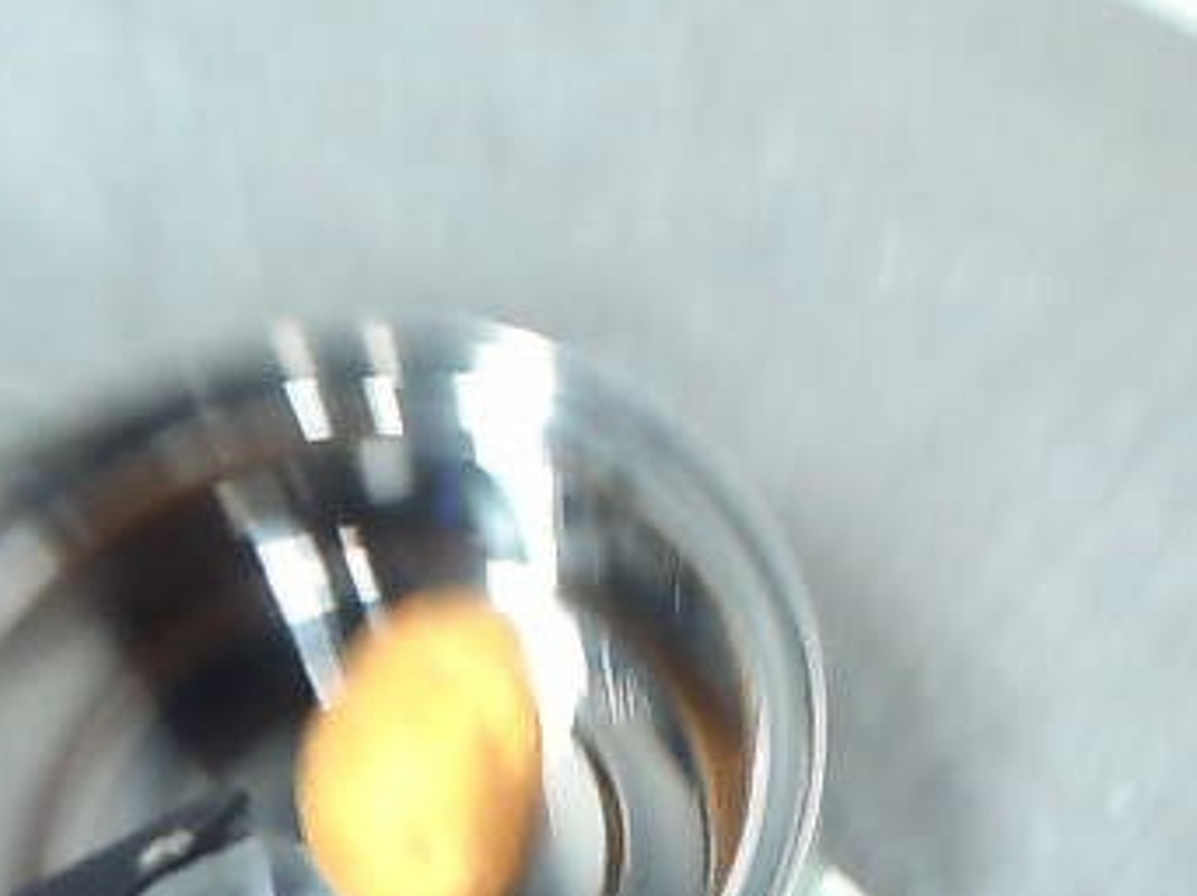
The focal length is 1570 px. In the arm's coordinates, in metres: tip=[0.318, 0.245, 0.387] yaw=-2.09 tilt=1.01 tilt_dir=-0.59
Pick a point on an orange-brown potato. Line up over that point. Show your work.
Orange-brown potato: at (418, 768)
Spot straight below the gripper: below the image
Gap right in the image ≈ -0.069 m
Gap up in the image ≈ 0.135 m
Image right, in the arm's axes = (cos(yaw), sin(yaw)) = (cos(-2.09), sin(-2.09)) = (-0.496, -0.868)
Image up, in the arm's axes = (-sin(yaw), cos(yaw)) = (0.868, -0.496)
Move = gap right × image right + gap up × image up = -0.069 × (-0.496, -0.868) + 0.135 × (0.868, -0.496) = (0.151, -0.007) m
Goal = tip + move = (0.318, 0.245) + (0.151, -0.007) = (0.469, 0.238) m
Distance to move = √(0.151² + (-0.007)²) = 0.151 m
Lined up before the move (within 0.02 m)? 0.151 ≥ 0.02, so no
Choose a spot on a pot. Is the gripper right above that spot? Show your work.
Pot: at (778, 736)
Spot straight below the gripper: below the image
Gap right in the image ≈ 0.023 m
Gap up in the image ≈ 0.132 m
Image right, in the arm's axes = (cos(yaw), sin(yaw)) = (cos(-2.09), sin(-2.09)) = (-0.496, -0.868)
Image up, in the arm's axes = (-sin(yaw), cos(yaw)) = (0.868, -0.496)
Move = gap right × image right + gap up × image up = 0.023 × (-0.496, -0.868) + 0.132 × (0.868, -0.496) = (0.103, -0.085) m
Goal = tip + move = (0.318, 0.245) + (0.103, -0.085) = (0.421, 0.160) m
Distance to move = √(0.103² + (-0.085)²) = 0.134 m
Lined up (within 0.02 m)? 0.134 ≥ 0.02, so no
